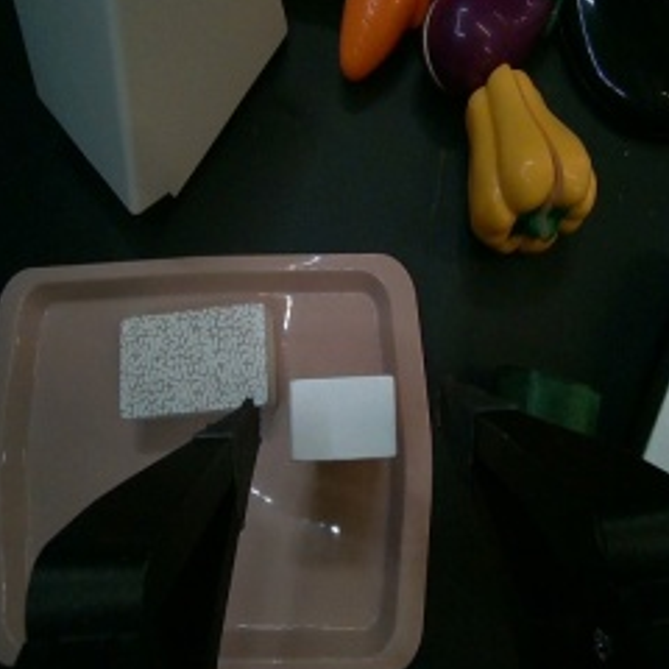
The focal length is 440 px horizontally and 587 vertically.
A straight line from the carrot at x=388, y=15 to the white box at x=151, y=82 would be 0.101 metres long.
A straight line from the purple vegetable at x=489, y=23 to the spot at x=129, y=210 would be 0.165 metres long.
A straight line from the speckled grey-white block at x=190, y=358 to the yellow pepper at x=528, y=163 would be 0.143 metres long.
A straight line from the spot at x=427, y=650 to the pink tray at x=96, y=472 would be 0.162 metres long.
A straight line from the spot at x=427, y=480 to the spot at x=79, y=397 would be 0.162 metres long.
A straight line from the spot at x=129, y=112 to the spot at x=268, y=667 would be 0.178 metres long.
The camera sees the pink tray at x=96, y=472 at a depth of 0.201 metres.
